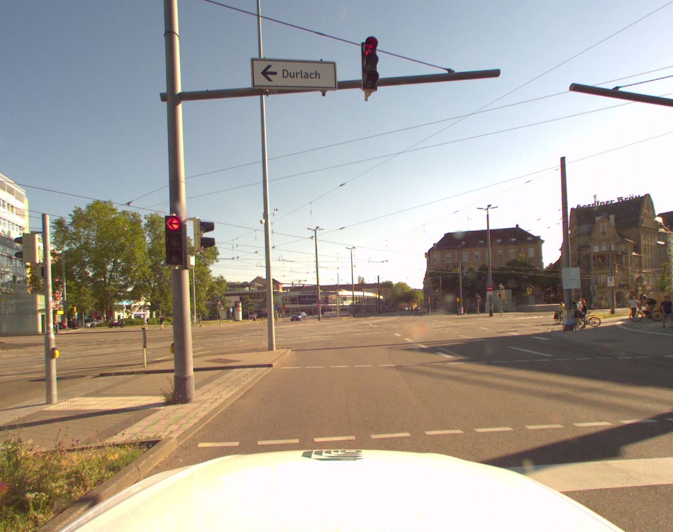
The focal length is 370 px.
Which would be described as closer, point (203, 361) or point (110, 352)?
point (203, 361)

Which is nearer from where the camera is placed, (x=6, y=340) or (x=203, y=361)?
(x=203, y=361)

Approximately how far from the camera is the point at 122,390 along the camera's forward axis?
7386 millimetres

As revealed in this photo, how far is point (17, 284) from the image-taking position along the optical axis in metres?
57.1

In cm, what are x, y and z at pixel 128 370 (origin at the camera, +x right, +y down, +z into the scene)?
(-577, 284, 974)

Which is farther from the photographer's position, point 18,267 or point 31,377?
point 18,267

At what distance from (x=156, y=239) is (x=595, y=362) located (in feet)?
230

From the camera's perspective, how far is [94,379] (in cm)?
890

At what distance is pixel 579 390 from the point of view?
678 centimetres

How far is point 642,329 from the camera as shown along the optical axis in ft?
64.1

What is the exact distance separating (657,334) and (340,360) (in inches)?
623

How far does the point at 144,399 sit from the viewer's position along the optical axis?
21.1ft

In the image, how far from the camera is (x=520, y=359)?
440 inches

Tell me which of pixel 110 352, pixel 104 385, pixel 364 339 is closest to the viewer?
pixel 104 385

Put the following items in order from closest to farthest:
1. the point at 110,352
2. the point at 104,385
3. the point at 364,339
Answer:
the point at 104,385
the point at 110,352
the point at 364,339

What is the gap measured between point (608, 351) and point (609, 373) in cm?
570

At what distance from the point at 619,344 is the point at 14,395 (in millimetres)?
19593

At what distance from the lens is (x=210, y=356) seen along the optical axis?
11996 mm

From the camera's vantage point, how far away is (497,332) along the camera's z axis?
873 inches

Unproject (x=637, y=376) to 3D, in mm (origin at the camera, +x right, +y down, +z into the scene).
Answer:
(6772, 2465, 8232)

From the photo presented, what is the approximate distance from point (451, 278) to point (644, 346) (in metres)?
65.8

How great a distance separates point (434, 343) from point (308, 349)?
19.4 feet

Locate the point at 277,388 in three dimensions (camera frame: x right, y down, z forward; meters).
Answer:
(-1.22, 2.45, 7.21)
